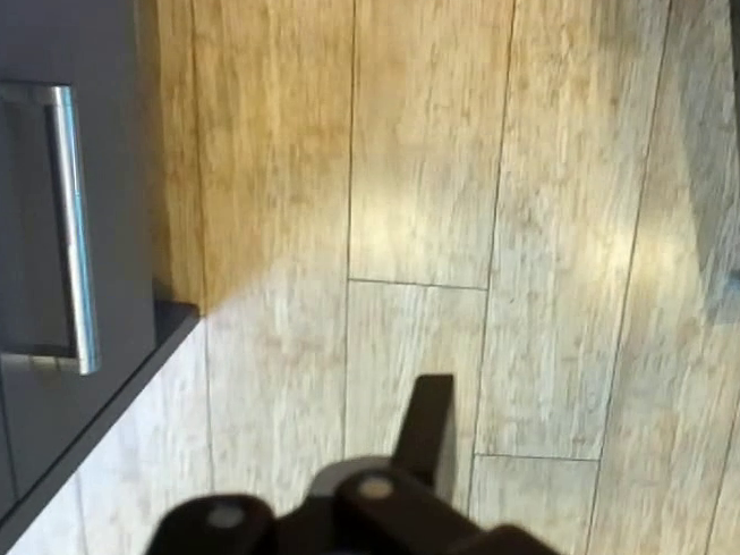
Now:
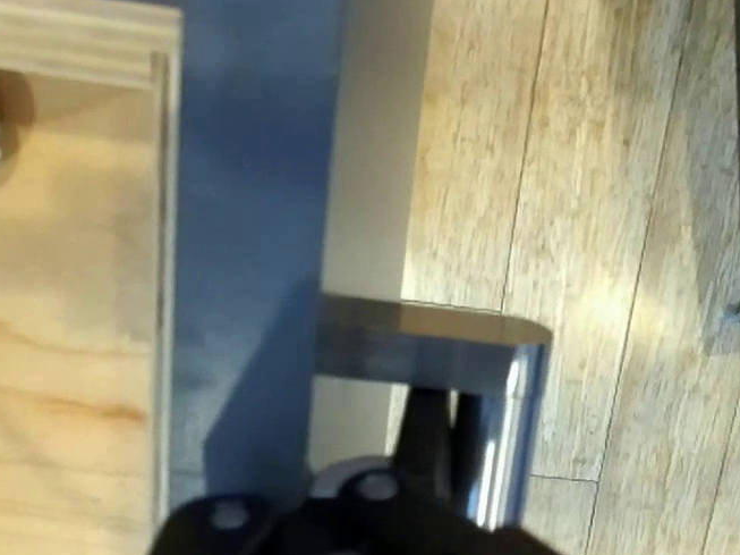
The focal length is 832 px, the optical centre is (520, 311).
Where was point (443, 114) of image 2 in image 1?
[413, 80]
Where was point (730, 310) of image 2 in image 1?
[733, 276]
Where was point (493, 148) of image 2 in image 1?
[469, 114]
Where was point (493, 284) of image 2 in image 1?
[478, 261]
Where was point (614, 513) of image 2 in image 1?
[618, 491]
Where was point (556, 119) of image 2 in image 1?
[537, 80]
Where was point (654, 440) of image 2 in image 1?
[657, 416]
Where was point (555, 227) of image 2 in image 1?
[542, 197]
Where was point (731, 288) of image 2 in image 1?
[734, 254]
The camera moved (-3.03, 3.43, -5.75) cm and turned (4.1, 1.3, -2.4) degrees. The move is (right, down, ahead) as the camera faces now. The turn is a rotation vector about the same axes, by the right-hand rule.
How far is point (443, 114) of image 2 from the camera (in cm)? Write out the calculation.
Match in image 1: (413, 80)
Lens distortion: small
With the camera's turn undone = (413, 80) rotated by (-4.1, -1.3, 2.4) degrees = (404, 138)
Shift in x = 404 - 443 = -39 px
Pixels from centre = 404 - 520 = -116 px
Depth = (focal length * move right - pixels from centre * move ahead) / shift = (832 * (-3.03) - (-116) * (-5.75)) / (-39) = (-2520.96 - 667) / (-39) = -3187.96 / (-39) = 81.7 cm
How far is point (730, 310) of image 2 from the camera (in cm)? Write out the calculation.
Match in image 1: (733, 276)
Lens distortion: small
With the camera's turn undone = (733, 276) rotated by (-4.1, -1.3, 2.4) degrees = (713, 344)
Shift in y = 344 - 310 = 34 px
Pixels from centre = 344 - 311 = 33 px
Depth = (focal length * move down - pixels from centre * move ahead) / shift = (832 * 3.43 - 33 * (-5.75)) / 34 = (2853.76 - (-189.75)) / 34 = 3043.51 / 34 = 89.5 cm
